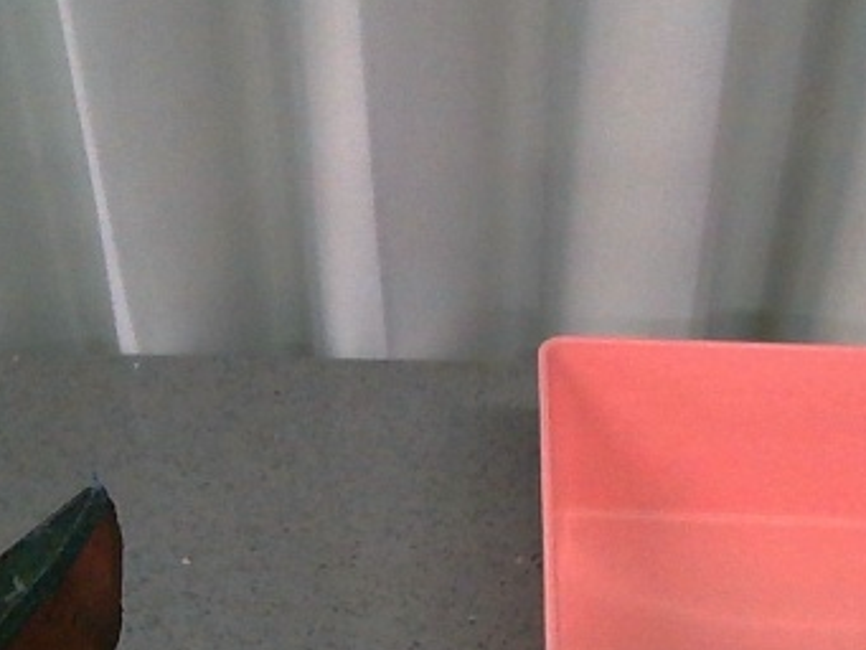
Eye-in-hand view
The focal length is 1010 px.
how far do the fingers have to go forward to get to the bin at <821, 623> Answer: 24.3 cm
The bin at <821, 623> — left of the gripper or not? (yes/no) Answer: no
